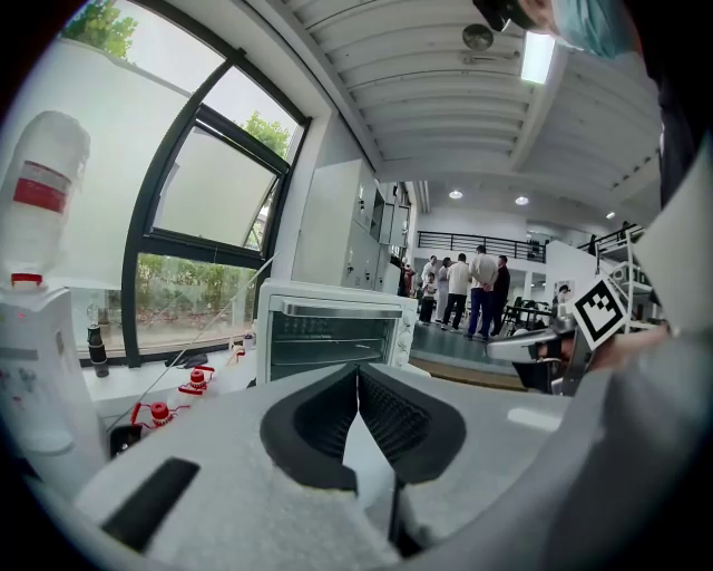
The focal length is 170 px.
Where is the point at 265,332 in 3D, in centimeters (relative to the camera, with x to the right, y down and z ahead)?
(-17.9, 10.2, 29.9)

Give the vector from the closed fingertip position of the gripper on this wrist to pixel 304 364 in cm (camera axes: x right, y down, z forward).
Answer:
(-13.3, 14.7, 26.1)

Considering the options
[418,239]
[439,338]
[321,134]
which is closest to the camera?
[321,134]

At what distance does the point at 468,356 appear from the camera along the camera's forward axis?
1.830 m

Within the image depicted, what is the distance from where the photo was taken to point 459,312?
3.258 meters

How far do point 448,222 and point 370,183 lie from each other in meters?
5.647

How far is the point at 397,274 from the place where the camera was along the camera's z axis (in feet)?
6.673

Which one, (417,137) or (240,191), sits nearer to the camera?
(240,191)

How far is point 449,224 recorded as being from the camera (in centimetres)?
553.1

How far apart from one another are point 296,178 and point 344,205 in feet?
1.993

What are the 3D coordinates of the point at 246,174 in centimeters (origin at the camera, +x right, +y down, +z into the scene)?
(-84.1, -81.7, 102.0)

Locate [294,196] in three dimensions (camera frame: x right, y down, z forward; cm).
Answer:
(-49.6, -67.5, 121.6)

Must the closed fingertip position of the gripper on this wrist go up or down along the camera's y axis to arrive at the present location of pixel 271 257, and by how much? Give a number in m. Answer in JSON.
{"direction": "up", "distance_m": 0.246}

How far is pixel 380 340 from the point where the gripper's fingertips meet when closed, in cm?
39.8

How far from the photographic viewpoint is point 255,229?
50.41 inches

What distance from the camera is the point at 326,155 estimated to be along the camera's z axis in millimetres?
1265

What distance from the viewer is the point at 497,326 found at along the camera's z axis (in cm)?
265.7

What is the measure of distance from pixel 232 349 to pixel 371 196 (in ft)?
5.004

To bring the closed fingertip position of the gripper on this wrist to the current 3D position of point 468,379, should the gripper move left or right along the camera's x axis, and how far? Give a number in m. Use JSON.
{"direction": "right", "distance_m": 1.156}

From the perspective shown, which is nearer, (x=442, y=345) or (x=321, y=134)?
(x=321, y=134)

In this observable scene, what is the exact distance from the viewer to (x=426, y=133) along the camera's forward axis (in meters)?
1.558

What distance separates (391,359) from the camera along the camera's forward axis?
1.495 ft

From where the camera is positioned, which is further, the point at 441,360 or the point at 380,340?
the point at 441,360

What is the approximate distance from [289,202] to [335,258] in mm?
697

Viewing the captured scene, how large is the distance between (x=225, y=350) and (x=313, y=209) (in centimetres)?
119.8

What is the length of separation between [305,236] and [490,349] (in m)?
1.156

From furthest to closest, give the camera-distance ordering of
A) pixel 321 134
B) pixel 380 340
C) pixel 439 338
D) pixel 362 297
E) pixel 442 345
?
pixel 439 338, pixel 442 345, pixel 321 134, pixel 380 340, pixel 362 297
